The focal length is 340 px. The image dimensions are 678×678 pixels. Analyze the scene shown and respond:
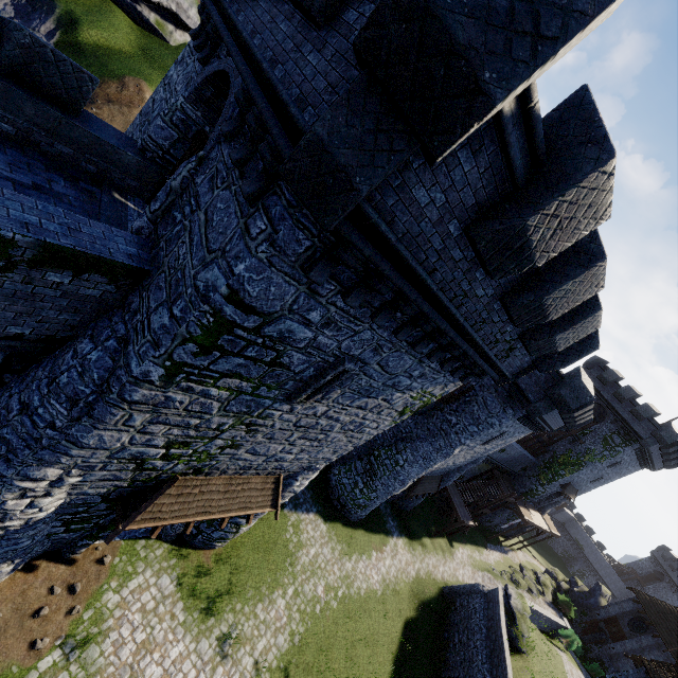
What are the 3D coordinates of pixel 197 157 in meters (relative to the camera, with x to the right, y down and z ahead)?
(-2.74, -3.52, 6.57)

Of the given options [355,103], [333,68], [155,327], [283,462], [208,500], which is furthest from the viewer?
[283,462]

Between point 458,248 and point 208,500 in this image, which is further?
point 208,500

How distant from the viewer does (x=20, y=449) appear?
6699mm

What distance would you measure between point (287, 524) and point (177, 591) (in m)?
7.03

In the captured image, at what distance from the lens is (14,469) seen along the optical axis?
6.86m

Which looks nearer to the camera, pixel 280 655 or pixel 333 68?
pixel 333 68

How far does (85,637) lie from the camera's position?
34.4 feet

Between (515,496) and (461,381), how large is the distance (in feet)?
120

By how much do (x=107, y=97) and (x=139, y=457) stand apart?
119 feet

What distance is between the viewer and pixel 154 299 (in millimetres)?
5992

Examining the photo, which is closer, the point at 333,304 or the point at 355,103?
the point at 355,103

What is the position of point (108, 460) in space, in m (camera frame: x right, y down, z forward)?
(-5.22, 2.75, 7.68)

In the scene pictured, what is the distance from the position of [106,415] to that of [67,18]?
4277 centimetres

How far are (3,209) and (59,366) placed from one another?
2.89 metres

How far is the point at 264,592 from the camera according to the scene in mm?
15844

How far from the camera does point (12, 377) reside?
7.76m

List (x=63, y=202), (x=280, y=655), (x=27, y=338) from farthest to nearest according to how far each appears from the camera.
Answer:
(x=280, y=655) → (x=63, y=202) → (x=27, y=338)

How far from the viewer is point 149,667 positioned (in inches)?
442

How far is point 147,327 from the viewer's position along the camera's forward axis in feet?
19.0

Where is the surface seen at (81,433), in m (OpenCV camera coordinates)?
(-5.05, 1.86, 6.63)

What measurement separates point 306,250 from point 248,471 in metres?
9.19

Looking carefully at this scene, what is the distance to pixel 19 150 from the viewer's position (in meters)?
7.02
